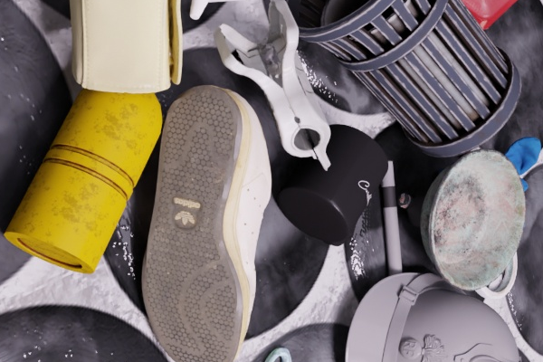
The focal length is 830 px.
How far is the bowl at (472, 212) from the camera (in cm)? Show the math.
Edge pixels: (474, 150), (474, 291)
Real size across the view ≈ 15.6 cm
Size in the image = 291 - 150 = 141 px
Depth = focal length * real size / size in the image = 830 * 15.6 / 141 = 91.8 cm
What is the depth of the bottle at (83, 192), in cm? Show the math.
Edge pixels: (130, 93), (45, 261)
Real size across the view ≈ 14.4 cm
Size in the image = sqrt((130 - 45)^2 + (261 - 93)^2) = 188 px
Depth = focal length * real size / size in the image = 830 * 14.4 / 188 = 63.6 cm
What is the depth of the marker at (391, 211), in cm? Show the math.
Edge pixels: (388, 161), (396, 273)
Real size across the view ≈ 12.3 cm
Size in the image = sqrt((396 - 388)^2 + (273 - 161)^2) = 112 px
Depth = focal length * real size / size in the image = 830 * 12.3 / 112 = 91.2 cm
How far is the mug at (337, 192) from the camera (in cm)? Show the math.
Edge pixels: (364, 132), (303, 232)
Real size across the view ≈ 11.6 cm
Size in the image = sqrt((364 - 303)^2 + (232 - 132)^2) = 117 px
Depth = focal length * real size / size in the image = 830 * 11.6 / 117 = 82.3 cm
